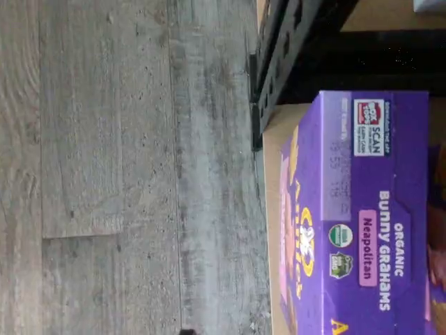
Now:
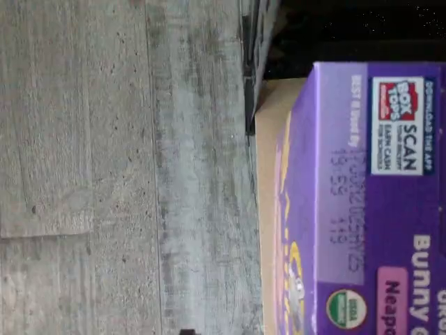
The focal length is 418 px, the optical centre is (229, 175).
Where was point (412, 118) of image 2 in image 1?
[377, 123]
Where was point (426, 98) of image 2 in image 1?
[385, 111]
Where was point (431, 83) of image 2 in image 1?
[388, 103]
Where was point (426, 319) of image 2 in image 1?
[388, 240]
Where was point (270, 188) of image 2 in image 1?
[276, 191]
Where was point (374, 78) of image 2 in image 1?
[355, 100]
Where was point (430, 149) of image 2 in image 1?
[388, 140]
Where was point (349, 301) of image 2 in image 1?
[342, 231]
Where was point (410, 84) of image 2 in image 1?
[375, 103]
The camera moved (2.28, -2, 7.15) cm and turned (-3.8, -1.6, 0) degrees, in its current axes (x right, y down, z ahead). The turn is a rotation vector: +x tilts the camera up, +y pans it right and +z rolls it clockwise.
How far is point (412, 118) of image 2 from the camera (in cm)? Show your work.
Match in image 1: (377, 123)
Lens distortion: small
Corrected for the turn = (377, 123) rotated by (3.8, 1.6, 0) degrees = (392, 94)
Parallax in y = 94 - 118 = -24 px
Pixels from centre = 94 - 175 = -81 px
Depth = (focal length * move down - pixels from centre * move ahead) / parallax = (418 * (-2) - (-81) * 7.15) / (-24) = (-836 - (-579.15)) / (-24) = -256.85 / (-24) = 10.7 cm
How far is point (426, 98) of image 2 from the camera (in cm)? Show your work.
Match in image 1: (385, 111)
Lens distortion: small
Corrected for the turn = (385, 111) rotated by (3.8, 1.6, 0) degrees = (401, 81)
Parallax in x = 401 - 426 = -25 px
Pixels from centre = 401 - 229 = 172 px
Depth = (focal length * move right - pixels from centre * move ahead) / parallax = (418 * 2.28 - 172 * 7.15) / (-25) = (953.04 - 1229.8) / (-25) = -276.76 / (-25) = 11.1 cm
